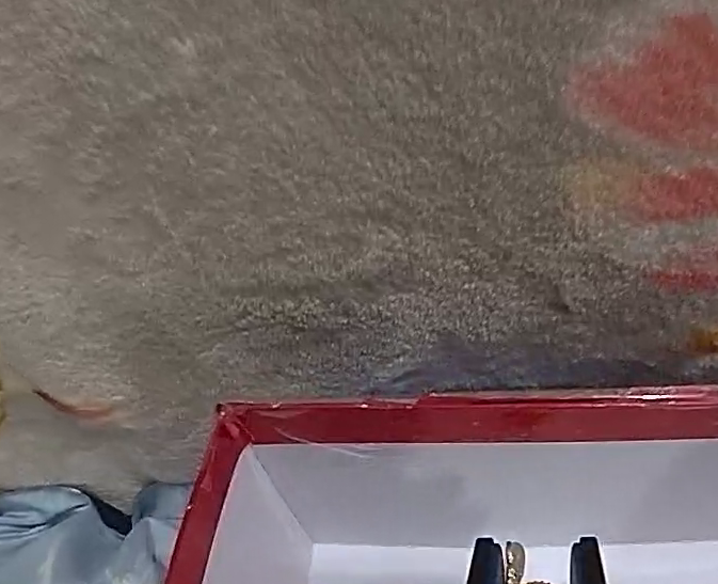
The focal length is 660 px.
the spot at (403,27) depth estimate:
14 centimeters
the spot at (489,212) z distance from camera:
18 centimeters
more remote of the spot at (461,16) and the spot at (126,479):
the spot at (126,479)
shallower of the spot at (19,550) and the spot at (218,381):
the spot at (218,381)
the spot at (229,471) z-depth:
19 centimeters
